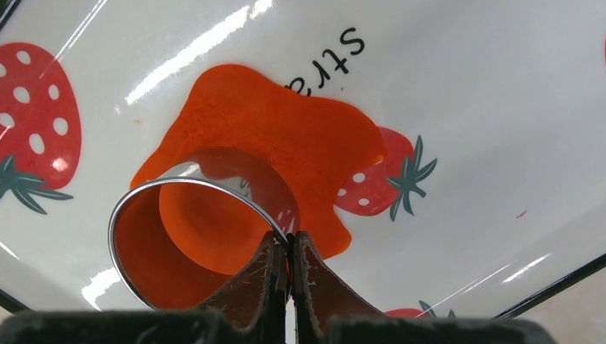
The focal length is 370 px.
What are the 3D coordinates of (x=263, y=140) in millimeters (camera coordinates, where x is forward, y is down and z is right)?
(174, -15, -18)

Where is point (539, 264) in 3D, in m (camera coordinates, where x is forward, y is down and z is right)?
(0.194, 0.049, 0.125)

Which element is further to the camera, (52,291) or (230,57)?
(52,291)

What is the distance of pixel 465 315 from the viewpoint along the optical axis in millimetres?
207

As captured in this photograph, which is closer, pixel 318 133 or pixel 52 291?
pixel 318 133

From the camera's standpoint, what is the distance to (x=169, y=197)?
17.6 cm

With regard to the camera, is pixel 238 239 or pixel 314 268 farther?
pixel 238 239

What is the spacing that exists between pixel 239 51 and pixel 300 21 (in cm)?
2.9

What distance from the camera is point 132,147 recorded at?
178 millimetres

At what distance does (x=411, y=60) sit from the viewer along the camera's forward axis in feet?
0.529

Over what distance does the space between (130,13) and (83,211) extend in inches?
4.04

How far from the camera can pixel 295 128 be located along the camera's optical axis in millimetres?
172

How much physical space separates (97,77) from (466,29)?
0.161m

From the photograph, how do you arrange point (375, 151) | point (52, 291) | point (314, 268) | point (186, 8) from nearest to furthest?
point (314, 268)
point (186, 8)
point (375, 151)
point (52, 291)

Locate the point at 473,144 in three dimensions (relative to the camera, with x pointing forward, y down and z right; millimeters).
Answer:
(174, -13, 79)

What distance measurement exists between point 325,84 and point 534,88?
91mm

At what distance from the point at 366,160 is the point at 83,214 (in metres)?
0.148

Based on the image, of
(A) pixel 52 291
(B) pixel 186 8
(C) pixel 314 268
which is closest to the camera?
(C) pixel 314 268

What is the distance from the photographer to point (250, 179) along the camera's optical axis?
0.476ft

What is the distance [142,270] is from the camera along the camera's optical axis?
0.498ft

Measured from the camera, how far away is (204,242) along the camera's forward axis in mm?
185

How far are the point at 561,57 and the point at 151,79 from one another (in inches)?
6.98

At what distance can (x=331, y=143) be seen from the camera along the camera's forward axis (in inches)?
6.88
